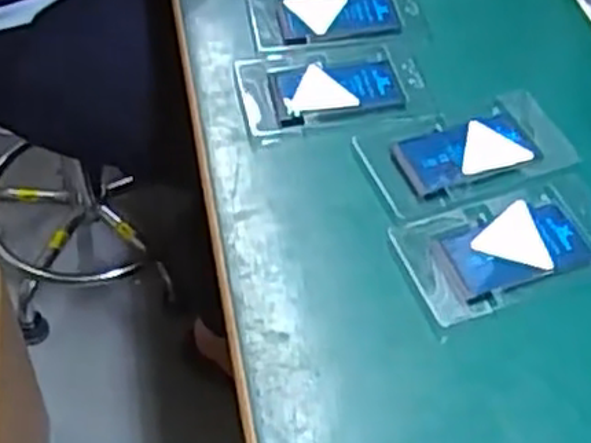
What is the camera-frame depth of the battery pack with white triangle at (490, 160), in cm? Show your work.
Edge pixels: (373, 184), (554, 122)
Real size across the line of sight ≈ 12.2 cm
Size in pixels = √((554 - 373)² + (184 - 122)²) = 191 px
Focal length ≈ 900 px
Depth = focal length · real size / size in pixels = 900 · 12.2 / 191 = 57.5 cm
